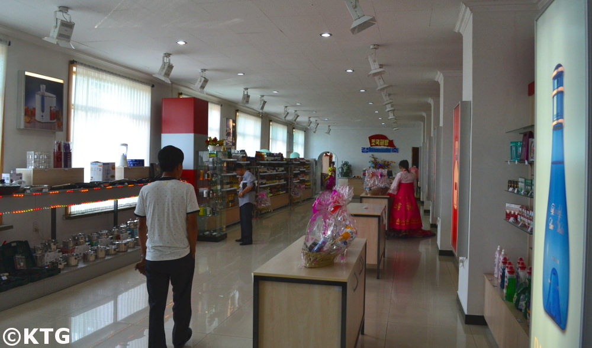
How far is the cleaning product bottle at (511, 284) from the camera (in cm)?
353.3
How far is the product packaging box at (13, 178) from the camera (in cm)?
530.5
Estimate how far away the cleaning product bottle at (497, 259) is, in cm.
407.8
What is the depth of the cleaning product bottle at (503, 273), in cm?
383.2
